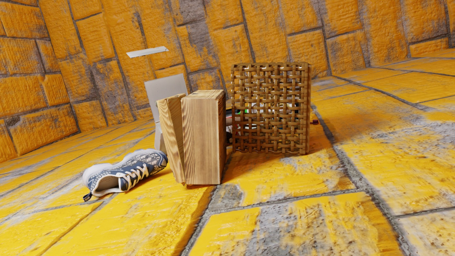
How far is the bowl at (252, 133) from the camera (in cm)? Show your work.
Opposite edges: (234, 133), (265, 133)
Real size: about 11.2 cm
Size in pixels = 265 - 234 = 31 px
Focal length: about 330 px
Depth = focal length * real size / size in pixels = 330 * 11.2 / 31 = 119.2 cm
